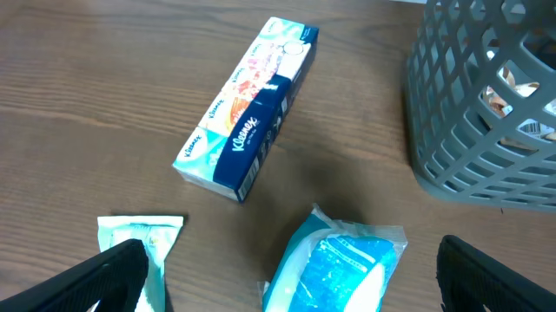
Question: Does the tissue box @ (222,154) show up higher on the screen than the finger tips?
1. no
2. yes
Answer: 2

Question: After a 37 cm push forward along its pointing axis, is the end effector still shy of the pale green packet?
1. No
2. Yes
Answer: 1

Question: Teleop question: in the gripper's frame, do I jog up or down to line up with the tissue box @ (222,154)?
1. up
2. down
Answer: 2

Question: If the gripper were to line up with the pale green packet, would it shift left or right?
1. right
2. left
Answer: 2

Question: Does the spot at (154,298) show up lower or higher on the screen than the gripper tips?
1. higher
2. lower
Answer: 2

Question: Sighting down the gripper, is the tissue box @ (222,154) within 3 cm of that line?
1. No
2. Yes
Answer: 1

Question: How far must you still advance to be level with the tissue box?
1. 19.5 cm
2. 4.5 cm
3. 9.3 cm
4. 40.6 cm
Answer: 1

